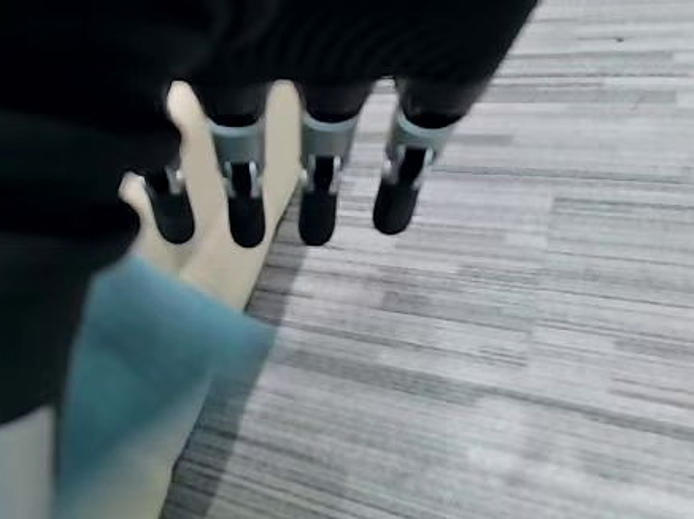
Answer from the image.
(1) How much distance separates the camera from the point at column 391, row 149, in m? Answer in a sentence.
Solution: The range from the camera to the point at column 391, row 149 is 0.144 m.
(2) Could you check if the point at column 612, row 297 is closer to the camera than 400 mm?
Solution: no
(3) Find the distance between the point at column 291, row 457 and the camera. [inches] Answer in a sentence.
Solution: In camera coordinates, the point at column 291, row 457 has a depth of 23.8 in.
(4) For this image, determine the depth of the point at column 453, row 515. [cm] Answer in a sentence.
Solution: The point at column 453, row 515 appears at a camera distance of 54.7 cm.
